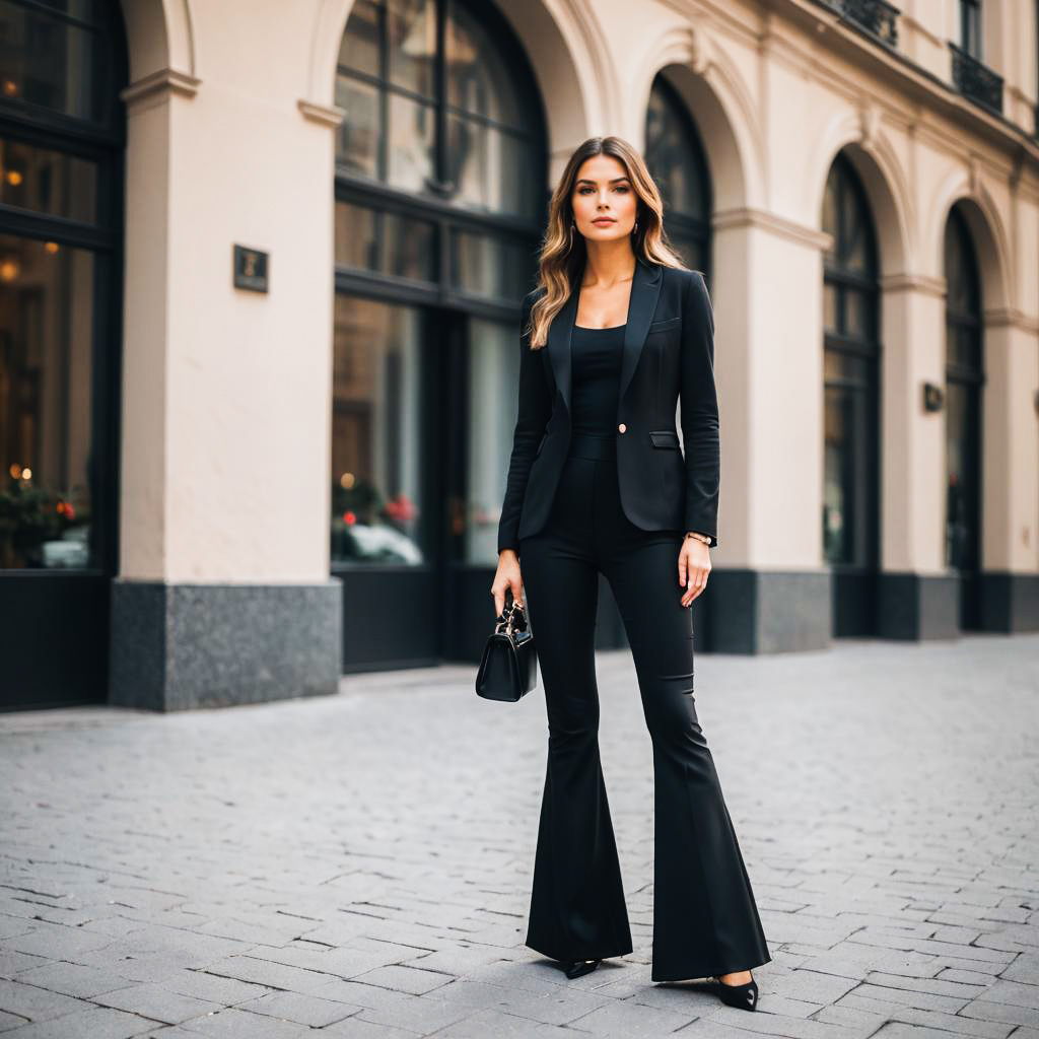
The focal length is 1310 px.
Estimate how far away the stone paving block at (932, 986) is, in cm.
325.4
